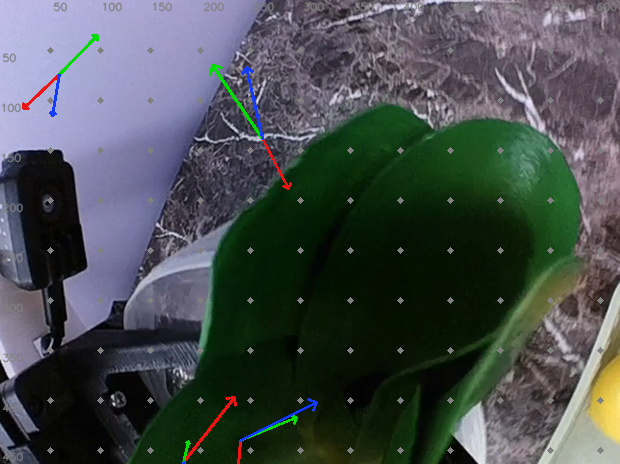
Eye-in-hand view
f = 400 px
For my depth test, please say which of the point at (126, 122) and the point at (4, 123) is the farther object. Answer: point at (126, 122)
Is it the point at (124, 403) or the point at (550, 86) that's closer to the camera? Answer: point at (124, 403)
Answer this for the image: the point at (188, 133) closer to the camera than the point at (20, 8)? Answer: No
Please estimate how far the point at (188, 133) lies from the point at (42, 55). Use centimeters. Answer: 29.3
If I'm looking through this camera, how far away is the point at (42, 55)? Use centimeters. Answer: 47.7
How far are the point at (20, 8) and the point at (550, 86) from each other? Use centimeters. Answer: 67.5
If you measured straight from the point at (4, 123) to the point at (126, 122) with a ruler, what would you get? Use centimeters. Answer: 20.6
